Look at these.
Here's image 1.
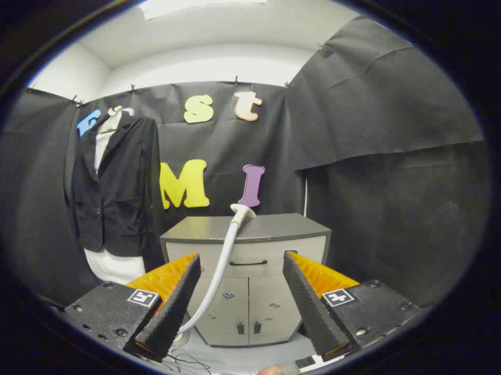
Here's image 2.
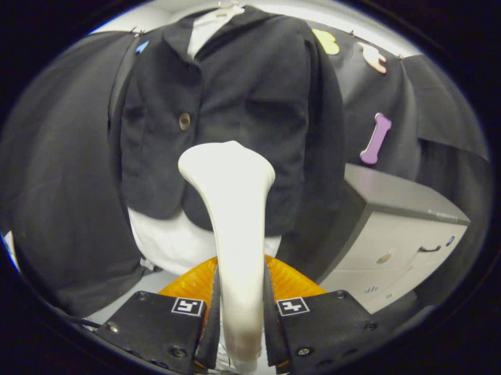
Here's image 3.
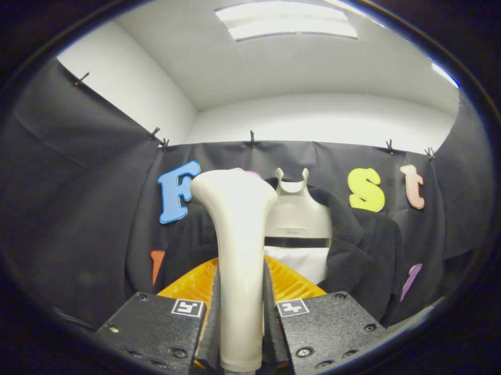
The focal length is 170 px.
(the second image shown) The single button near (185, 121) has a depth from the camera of 24.4 cm.
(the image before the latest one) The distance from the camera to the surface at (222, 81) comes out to 21.8 cm.
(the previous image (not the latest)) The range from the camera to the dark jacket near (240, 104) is 22.8 cm.
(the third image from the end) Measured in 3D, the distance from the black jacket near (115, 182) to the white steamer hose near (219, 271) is 50.3 cm.
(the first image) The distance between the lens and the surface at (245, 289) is 46.4 cm.
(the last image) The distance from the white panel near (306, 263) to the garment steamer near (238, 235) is 12.6 cm.
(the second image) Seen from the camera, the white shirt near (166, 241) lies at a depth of 27.8 cm.
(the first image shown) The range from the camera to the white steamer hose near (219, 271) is 38.8 cm.
